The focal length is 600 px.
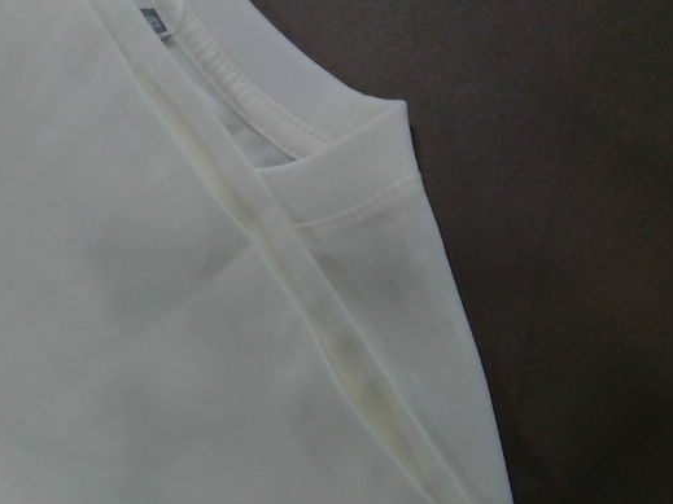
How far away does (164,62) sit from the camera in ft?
0.67

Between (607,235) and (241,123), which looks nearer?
(607,235)

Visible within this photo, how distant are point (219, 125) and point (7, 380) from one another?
116 mm

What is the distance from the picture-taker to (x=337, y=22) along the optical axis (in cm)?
19.1

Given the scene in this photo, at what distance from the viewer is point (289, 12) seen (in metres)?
0.20

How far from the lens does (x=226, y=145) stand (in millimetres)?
193

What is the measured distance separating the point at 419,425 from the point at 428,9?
0.12 m

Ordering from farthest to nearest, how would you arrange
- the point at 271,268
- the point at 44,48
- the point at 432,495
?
the point at 44,48
the point at 271,268
the point at 432,495

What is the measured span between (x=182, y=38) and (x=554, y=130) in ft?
0.41

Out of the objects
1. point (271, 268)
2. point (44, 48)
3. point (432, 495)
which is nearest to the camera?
point (432, 495)

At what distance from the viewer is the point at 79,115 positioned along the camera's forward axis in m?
0.21

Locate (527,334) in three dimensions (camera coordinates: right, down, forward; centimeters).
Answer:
(5.1, 2.2, 16.3)

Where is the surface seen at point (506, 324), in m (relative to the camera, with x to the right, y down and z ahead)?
(0.046, 0.020, 0.165)

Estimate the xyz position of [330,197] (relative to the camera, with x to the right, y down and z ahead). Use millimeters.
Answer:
(-2, -16, 181)

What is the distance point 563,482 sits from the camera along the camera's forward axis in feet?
0.51

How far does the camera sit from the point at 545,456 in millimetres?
157

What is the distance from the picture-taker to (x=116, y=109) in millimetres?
206

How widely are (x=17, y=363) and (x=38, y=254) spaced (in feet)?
0.13

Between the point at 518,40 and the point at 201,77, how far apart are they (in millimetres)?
99

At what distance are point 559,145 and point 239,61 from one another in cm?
10.3

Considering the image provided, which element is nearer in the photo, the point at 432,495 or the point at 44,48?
the point at 432,495

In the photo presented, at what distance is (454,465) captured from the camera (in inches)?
6.33

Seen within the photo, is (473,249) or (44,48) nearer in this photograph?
(473,249)
